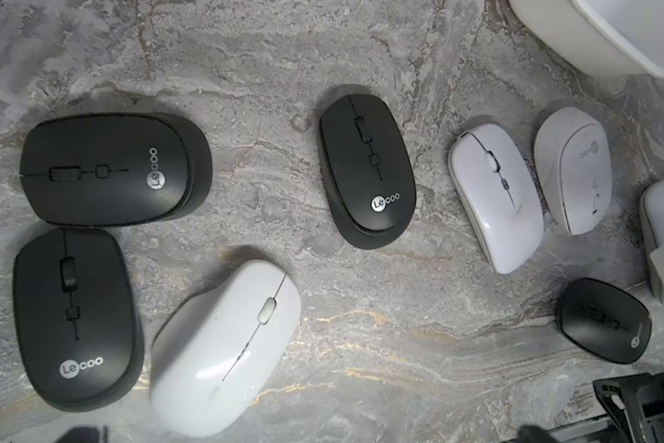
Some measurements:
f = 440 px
> If the white mouse at <497, 191> slid steadily rightward across the picture while the mice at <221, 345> stayed put, would their side-to-side gap shrink at first?
no
> Which edge of the image, left or right, should be trimmed inward to remove the black mouse at <108, 169> while keeping the mice?
left
> For a person standing where the camera is and facing the same way, which hand, right or left, is nearer to the white mouse at <497, 191>?
right
